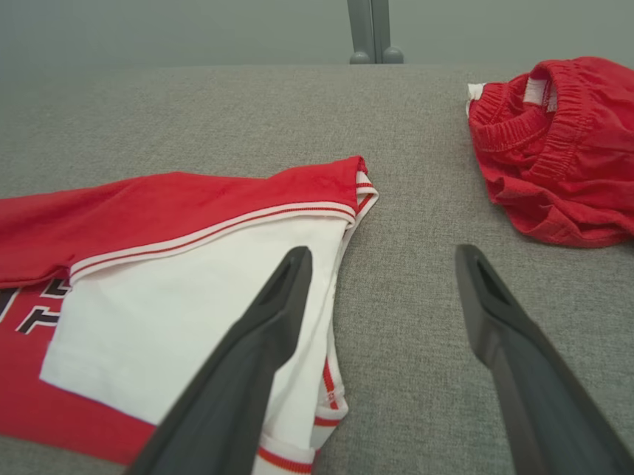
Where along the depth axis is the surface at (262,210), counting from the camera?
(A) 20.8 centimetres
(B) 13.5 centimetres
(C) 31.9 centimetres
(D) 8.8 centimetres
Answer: A
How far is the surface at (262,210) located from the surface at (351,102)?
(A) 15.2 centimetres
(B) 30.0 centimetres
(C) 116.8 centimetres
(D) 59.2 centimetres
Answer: A
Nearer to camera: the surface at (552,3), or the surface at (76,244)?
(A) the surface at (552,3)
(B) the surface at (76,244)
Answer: B
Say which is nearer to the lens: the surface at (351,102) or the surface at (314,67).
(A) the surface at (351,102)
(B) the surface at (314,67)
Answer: A
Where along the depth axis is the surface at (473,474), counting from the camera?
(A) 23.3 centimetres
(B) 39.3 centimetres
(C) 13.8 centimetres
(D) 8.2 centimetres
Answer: C
